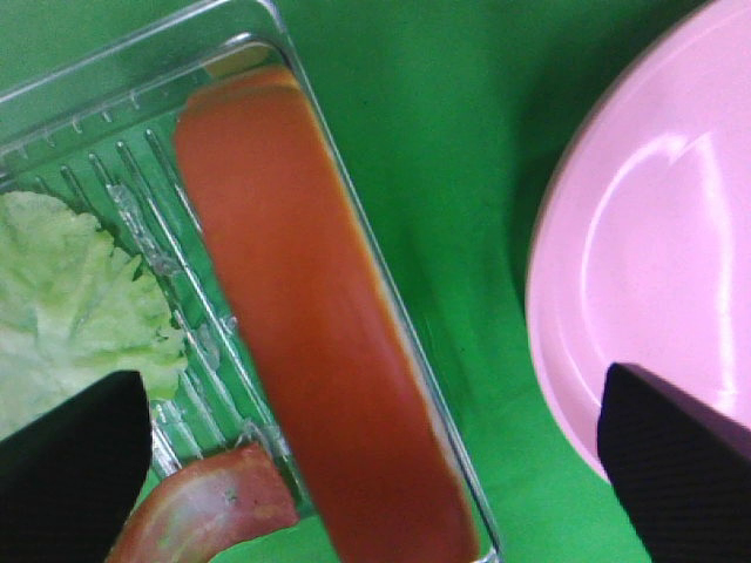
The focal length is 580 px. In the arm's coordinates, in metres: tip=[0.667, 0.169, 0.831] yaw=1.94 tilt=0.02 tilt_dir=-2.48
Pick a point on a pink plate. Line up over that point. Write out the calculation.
Pink plate: at (640, 280)
Going straight down, the gripper lands at: (370, 254)
Offset right in the image ≈ 0.096 m
Offset up in the image ≈ -0.005 m
Image right, in the arm's axes = (cos(yaw), sin(yaw)) = (cos(1.94), sin(1.94)) = (-0.361, 0.933)
Image up, in the arm's axes = (-sin(yaw), cos(yaw)) = (-0.933, -0.361)
Move = offset right × image right + offset up × image up = 0.096 × (-0.361, 0.933) + (-0.005) × (-0.933, -0.361) = (-0.030, 0.091) m
Goal = tip + move = (0.667, 0.169) + (-0.030, 0.091) = (0.637, 0.260) m
Length of the move = √((-0.030)² + 0.091²) = 0.096 m
Already lined up (within 0.02 m)? 0.096 ≥ 0.02, so no
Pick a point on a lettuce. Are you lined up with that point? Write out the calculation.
Lettuce: at (85, 313)
Going straight down, the gripper lands at: (370, 254)
Offset right in the image ≈ -0.099 m
Offset up in the image ≈ -0.021 m
Image right, in the arm's axes = (cos(yaw), sin(yaw)) = (cos(1.94), sin(1.94)) = (-0.361, 0.933)
Image up, in the arm's axes = (-sin(yaw), cos(yaw)) = (-0.933, -0.361)
Move = offset right × image right + offset up × image up = -0.099 × (-0.361, 0.933) + (-0.021) × (-0.933, -0.361) = (0.055, -0.085) m
Goal = tip + move = (0.667, 0.169) + (0.055, -0.085) = (0.722, 0.084) m
Length of the move = √(0.055² + (-0.085)²) = 0.101 m
Lined up (within 0.02 m)? 0.101 ≥ 0.02, so no
